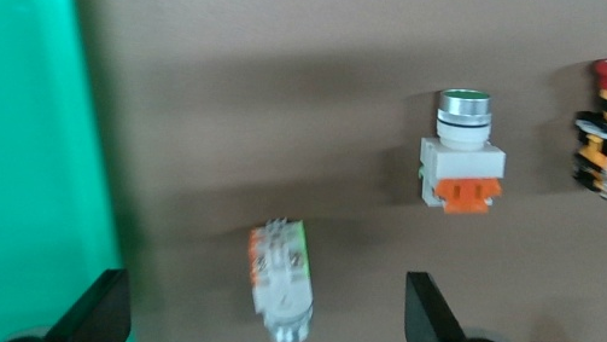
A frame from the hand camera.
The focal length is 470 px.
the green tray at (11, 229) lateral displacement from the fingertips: 158 mm left
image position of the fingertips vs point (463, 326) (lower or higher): higher
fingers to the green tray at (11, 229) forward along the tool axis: 105 mm
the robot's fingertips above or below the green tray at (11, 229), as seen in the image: below
